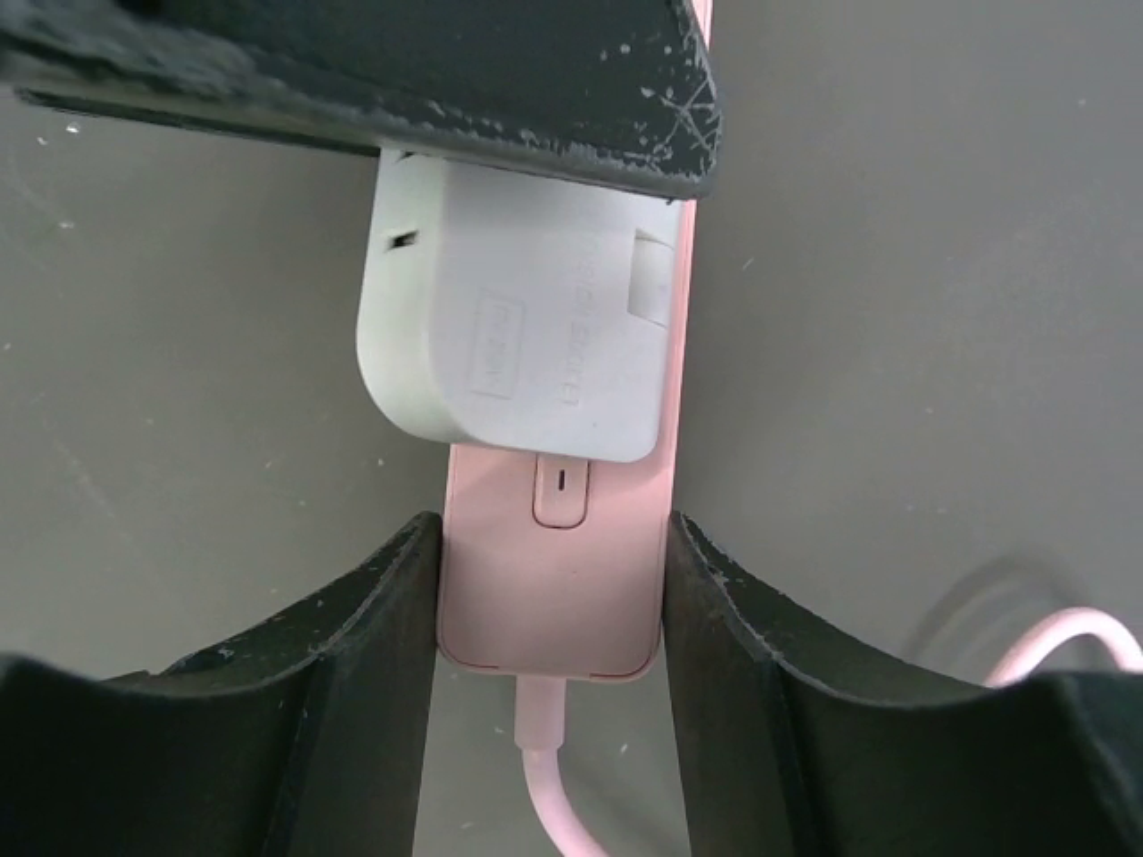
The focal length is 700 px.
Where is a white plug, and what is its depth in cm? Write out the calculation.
Pixel: (513, 322)
Opposite edges: (362, 288), (667, 330)
Apparent size = sqrt((667 - 362)^2 + (330 - 288)^2) = 308 px
Physical size ≈ 5.1 cm
Distance from the camera = focal length * physical size / apparent size = 700 * 5.1 / 308 = 11.6 cm
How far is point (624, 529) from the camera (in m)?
0.136
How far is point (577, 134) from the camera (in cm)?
8.0
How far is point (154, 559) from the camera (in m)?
0.163
